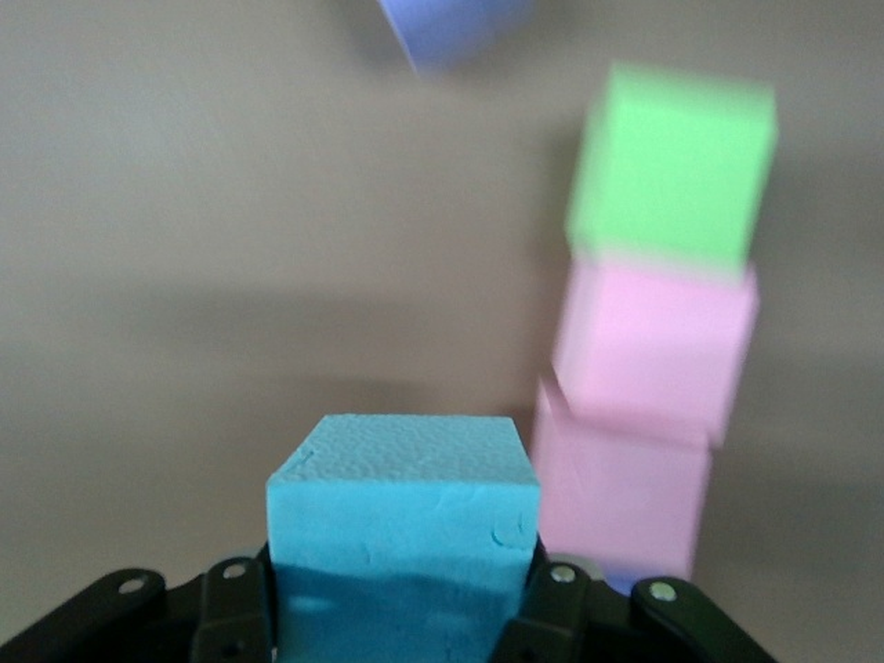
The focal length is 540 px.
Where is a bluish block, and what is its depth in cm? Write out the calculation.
Pixel: (404, 517)
Opposite edges: (270, 538), (535, 538)
Apparent span = 535 - 270 = 265 px
True span ≈ 5.8 cm
Distance from the camera = focal length * true span / apparent span = 540 * 5.8 / 265 = 11.8 cm
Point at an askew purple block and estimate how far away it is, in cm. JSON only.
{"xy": [439, 33], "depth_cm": 23.3}
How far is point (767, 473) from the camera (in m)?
0.267
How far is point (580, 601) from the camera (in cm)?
10.6
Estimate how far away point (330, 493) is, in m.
0.114
